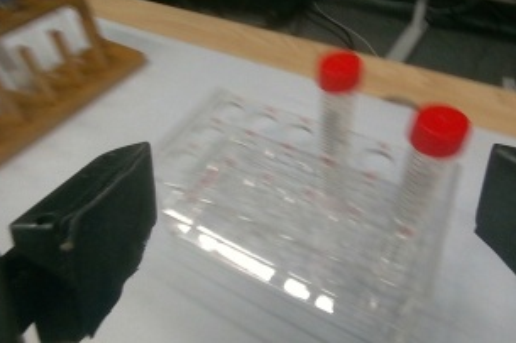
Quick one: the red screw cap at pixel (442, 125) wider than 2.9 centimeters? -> nope
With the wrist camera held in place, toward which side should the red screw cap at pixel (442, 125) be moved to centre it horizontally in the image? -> left
